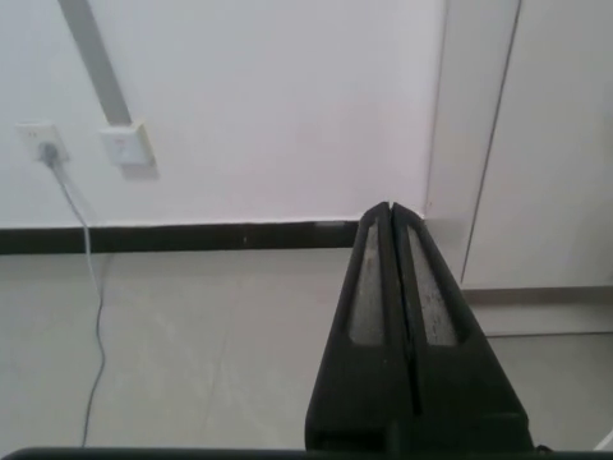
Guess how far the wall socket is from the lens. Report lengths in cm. 65.1 centimetres.
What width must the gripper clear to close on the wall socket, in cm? 6.7 centimetres.
